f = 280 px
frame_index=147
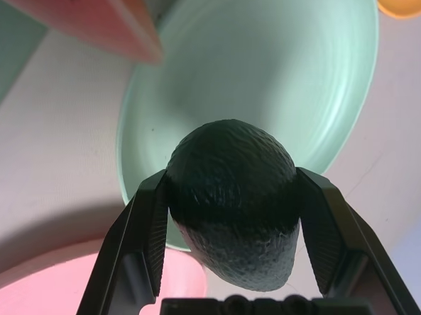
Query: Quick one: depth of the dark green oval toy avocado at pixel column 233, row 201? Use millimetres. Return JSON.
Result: {"result_mm": 99}
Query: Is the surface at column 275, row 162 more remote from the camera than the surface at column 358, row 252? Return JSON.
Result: {"result": true}
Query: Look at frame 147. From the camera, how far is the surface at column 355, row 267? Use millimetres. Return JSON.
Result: {"result_mm": 77}
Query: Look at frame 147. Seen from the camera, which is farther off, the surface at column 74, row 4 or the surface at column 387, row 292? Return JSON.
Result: {"result": "surface at column 74, row 4"}
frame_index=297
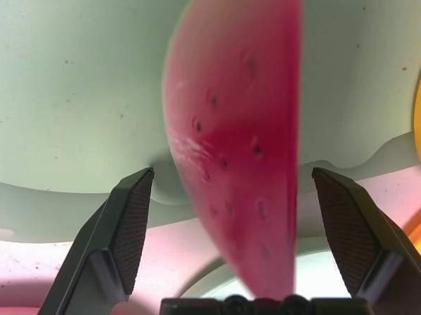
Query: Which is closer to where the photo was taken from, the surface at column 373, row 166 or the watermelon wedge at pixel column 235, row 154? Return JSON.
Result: {"result": "watermelon wedge at pixel column 235, row 154"}
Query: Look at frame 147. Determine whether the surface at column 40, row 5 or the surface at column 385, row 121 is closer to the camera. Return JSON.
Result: {"result": "surface at column 40, row 5"}
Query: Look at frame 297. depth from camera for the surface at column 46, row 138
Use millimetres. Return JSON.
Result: {"result_mm": 125}
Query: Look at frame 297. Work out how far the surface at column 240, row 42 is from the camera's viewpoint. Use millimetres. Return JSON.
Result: {"result_mm": 105}
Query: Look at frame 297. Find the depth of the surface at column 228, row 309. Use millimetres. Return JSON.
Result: {"result_mm": 61}
